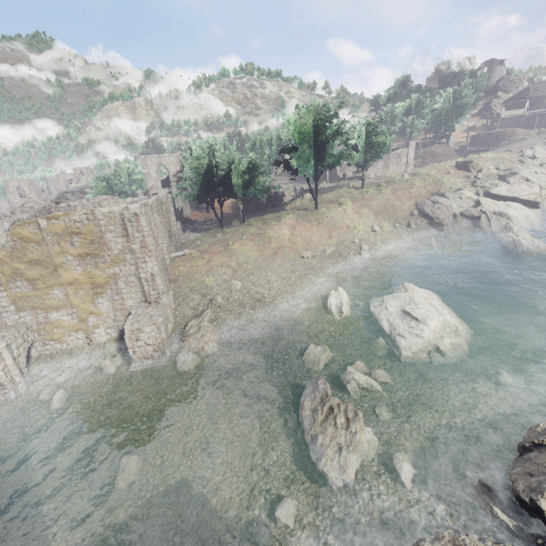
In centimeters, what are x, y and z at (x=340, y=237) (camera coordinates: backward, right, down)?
(-3194, 793, -414)

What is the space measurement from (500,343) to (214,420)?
17860 millimetres

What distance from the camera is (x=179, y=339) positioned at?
19969mm

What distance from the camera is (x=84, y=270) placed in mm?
18844

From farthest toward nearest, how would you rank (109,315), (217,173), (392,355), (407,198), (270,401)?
(407,198), (217,173), (109,315), (392,355), (270,401)

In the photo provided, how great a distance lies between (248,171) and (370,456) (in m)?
30.6

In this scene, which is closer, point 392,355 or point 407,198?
point 392,355

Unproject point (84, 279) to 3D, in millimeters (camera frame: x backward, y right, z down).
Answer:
(-18797, -12952, 441)

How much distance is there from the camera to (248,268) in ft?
85.4

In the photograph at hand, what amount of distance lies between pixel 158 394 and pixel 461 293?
24331 mm

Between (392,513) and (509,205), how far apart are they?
127ft

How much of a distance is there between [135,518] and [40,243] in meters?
16.5

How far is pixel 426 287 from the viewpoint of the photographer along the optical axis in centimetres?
2183

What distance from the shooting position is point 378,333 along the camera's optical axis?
18109mm

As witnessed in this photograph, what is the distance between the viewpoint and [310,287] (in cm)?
2441

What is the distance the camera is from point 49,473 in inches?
520

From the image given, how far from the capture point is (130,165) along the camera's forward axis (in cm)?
5300

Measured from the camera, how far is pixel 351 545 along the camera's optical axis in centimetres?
895

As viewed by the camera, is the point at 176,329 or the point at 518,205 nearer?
the point at 176,329

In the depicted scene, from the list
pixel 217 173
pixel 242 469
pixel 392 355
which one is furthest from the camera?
pixel 217 173

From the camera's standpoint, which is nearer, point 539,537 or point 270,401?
point 539,537

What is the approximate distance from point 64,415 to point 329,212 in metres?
31.1

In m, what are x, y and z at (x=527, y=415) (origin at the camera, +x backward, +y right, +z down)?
(-12.40, 11.57, 6.49)
